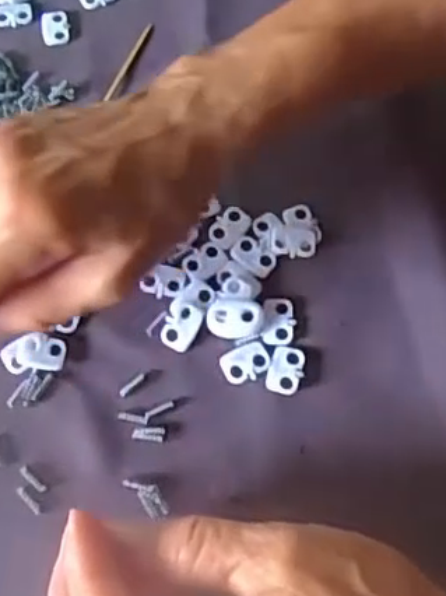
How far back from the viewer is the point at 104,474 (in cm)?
31.7

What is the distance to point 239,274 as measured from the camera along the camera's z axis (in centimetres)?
33.8

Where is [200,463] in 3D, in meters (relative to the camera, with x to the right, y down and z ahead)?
(-0.009, 0.061, 0.321)

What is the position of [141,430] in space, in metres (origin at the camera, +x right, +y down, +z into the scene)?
(-0.032, 0.049, 0.321)

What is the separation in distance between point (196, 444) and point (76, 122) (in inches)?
5.20

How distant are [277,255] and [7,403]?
124 mm

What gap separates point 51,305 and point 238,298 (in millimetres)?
88

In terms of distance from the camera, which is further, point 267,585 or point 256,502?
point 256,502

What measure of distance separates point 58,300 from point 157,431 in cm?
7.5

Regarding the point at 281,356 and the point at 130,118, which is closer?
the point at 130,118

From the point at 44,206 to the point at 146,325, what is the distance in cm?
10.0

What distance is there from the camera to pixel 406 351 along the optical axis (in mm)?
336

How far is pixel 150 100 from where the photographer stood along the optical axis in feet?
0.890

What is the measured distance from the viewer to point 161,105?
268 millimetres

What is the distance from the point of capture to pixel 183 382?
12.88 inches

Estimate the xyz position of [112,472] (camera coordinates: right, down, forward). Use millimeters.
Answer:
(-42, 64, 317)

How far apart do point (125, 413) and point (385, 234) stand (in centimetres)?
13.3

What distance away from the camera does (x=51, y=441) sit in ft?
1.044

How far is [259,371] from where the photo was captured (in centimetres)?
33.0

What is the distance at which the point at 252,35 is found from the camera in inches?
11.17
